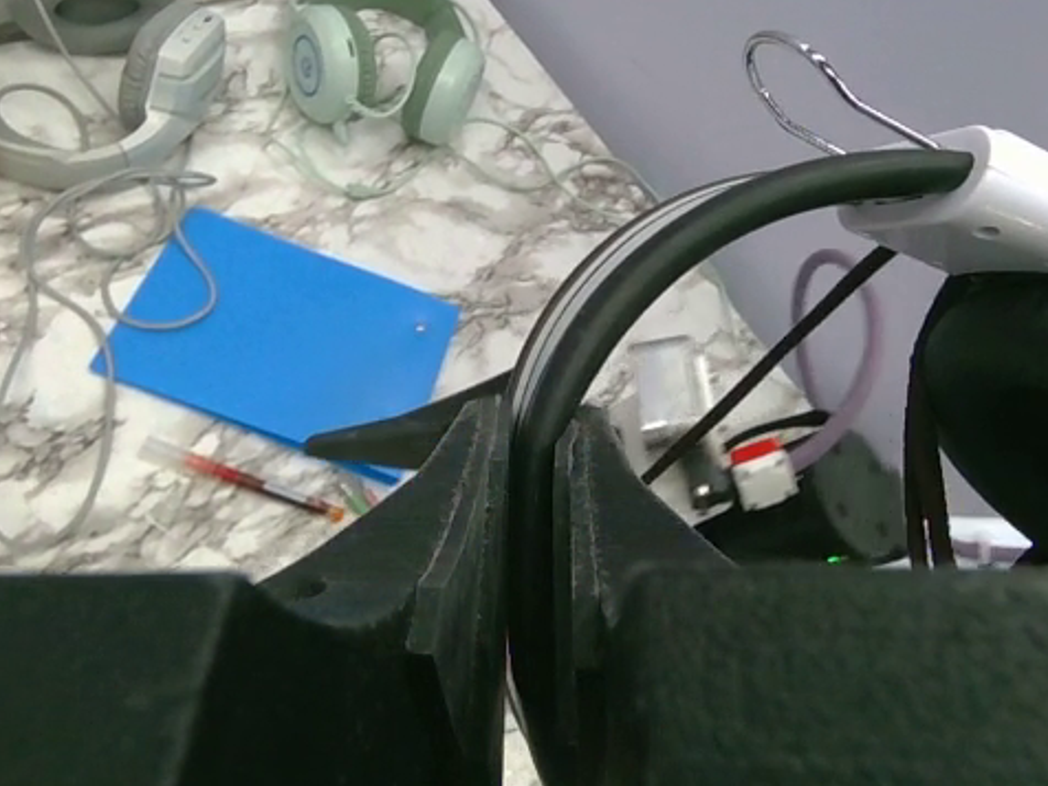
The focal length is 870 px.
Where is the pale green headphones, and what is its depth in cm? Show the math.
Location: (331, 64)
Edges: (286, 32), (483, 70)
Size in the image = √((483 − 286)² + (70 − 32)²) = 201 px
Actual size ≈ 17.2 cm
Distance = focal length × actual size / size in the image = 870 × 17.2 / 201 = 74.4 cm
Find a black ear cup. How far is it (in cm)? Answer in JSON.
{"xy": [1044, 377], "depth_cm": 15.7}
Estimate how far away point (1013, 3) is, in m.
0.657
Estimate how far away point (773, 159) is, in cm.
85.3
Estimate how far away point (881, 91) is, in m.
0.754
